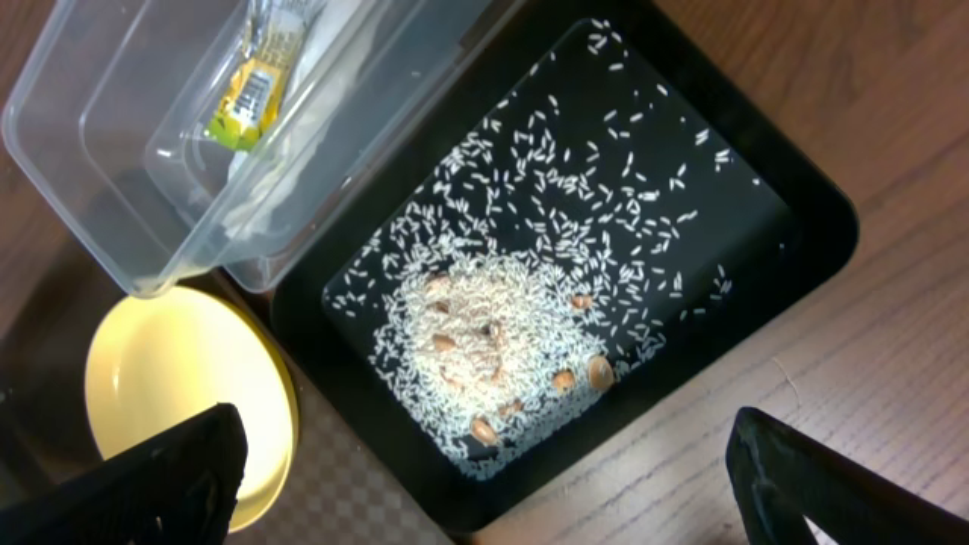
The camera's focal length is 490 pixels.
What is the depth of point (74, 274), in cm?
38.9
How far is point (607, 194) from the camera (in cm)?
27.1
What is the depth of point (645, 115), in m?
0.260
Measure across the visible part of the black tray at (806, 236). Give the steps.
Real size: about 29.3 cm
Edges: (354, 428), (735, 89)
Size in pixels = sqrt((735 - 354)^2 + (428 - 89)^2) = 510 px
